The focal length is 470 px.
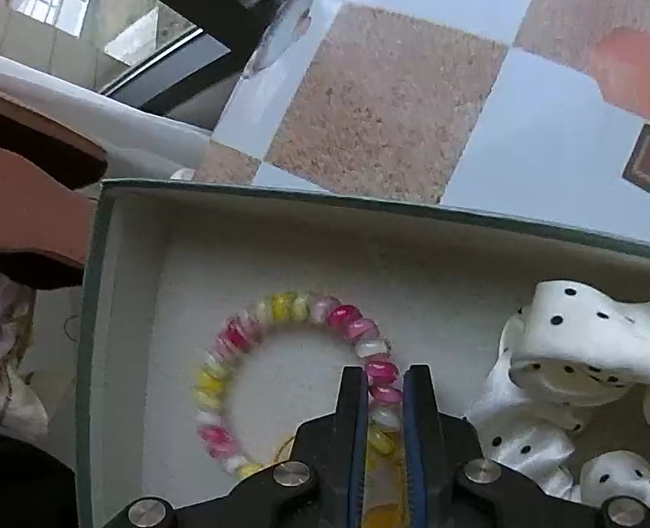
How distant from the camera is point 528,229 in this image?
9.1 centimetres

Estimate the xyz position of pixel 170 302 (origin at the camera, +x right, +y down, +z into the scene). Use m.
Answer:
(-0.060, 0.015, 0.174)

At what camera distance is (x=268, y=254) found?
15.3 centimetres

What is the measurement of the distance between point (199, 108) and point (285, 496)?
2.775 ft

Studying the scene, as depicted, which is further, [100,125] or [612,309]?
[100,125]

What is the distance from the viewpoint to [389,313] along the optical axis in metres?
0.13

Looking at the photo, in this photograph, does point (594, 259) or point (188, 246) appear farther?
point (188, 246)

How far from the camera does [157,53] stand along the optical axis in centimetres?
78.0

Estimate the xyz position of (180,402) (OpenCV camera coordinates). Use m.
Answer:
(-0.056, 0.052, 0.169)

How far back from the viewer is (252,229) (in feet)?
0.51

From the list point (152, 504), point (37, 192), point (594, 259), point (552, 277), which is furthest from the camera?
point (37, 192)

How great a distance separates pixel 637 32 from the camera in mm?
109

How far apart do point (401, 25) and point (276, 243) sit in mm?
85

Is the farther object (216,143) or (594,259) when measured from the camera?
(216,143)

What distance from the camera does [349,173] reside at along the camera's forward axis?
0.15 m

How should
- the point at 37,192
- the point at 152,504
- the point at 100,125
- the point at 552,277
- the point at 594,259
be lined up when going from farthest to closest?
the point at 100,125 → the point at 37,192 → the point at 552,277 → the point at 594,259 → the point at 152,504

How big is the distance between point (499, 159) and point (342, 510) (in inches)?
4.05

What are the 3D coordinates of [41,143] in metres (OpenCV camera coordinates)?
(-0.309, -0.127, 0.429)

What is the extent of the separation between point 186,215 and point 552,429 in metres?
0.14

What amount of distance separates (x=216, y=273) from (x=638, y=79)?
0.15 metres

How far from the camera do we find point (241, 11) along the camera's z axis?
600mm

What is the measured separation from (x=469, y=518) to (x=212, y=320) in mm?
117

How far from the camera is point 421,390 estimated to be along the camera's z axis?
104 mm
